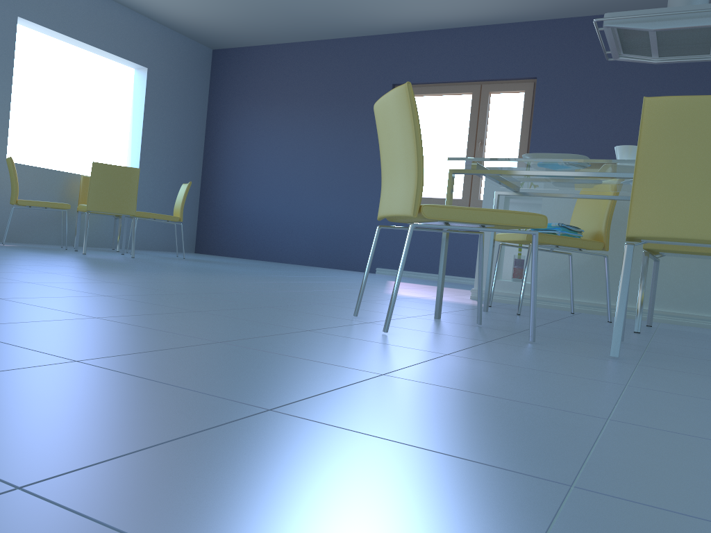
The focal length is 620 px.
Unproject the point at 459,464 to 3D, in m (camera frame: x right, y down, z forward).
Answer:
(0.11, 0.22, 0.68)

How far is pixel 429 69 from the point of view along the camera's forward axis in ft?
20.3

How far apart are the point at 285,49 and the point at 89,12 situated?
206cm

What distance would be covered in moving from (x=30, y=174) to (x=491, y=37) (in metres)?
4.49

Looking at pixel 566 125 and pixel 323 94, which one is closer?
pixel 566 125

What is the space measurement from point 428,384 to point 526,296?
257 cm

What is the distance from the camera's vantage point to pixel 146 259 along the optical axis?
4804 mm

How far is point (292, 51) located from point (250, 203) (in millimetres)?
1799

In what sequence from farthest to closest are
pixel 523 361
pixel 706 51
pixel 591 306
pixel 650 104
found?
pixel 706 51
pixel 591 306
pixel 650 104
pixel 523 361

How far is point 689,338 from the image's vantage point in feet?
8.08

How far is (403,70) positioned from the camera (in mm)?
6321

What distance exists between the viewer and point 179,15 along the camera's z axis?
646 centimetres

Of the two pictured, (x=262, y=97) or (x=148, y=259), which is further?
(x=262, y=97)

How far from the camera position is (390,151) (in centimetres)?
186

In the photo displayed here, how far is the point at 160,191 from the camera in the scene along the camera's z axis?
23.0 ft

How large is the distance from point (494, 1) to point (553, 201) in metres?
2.73

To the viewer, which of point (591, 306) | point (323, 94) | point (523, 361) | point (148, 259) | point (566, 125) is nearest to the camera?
point (523, 361)

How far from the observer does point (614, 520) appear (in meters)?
0.56

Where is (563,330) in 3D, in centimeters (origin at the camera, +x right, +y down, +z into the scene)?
(78, 24, 231)

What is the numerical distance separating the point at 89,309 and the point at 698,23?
3.21 metres

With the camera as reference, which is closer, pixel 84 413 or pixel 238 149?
pixel 84 413

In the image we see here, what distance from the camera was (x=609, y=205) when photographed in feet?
9.37

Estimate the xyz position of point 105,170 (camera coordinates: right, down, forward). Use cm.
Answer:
(-189, -72, 464)
